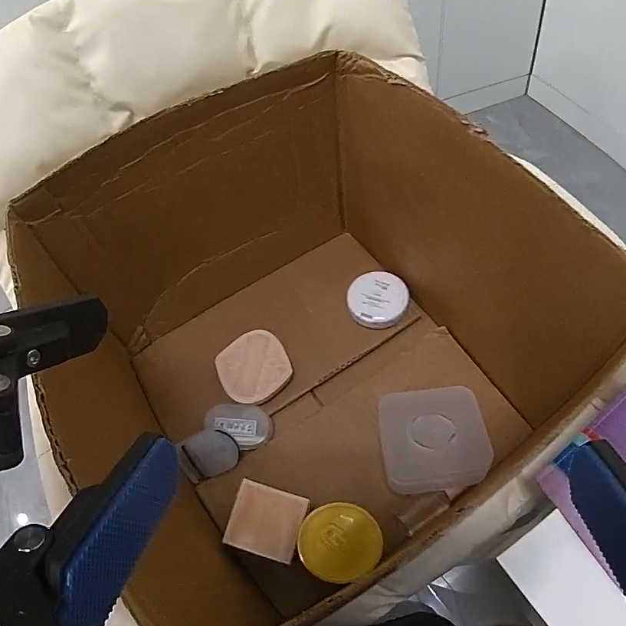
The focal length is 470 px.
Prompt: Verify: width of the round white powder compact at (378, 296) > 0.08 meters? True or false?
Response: false

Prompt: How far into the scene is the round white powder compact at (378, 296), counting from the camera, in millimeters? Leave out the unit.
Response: 434

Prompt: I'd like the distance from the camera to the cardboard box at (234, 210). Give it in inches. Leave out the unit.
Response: 15.4

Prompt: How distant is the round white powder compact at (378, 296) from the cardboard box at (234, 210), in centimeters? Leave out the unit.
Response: 15.1

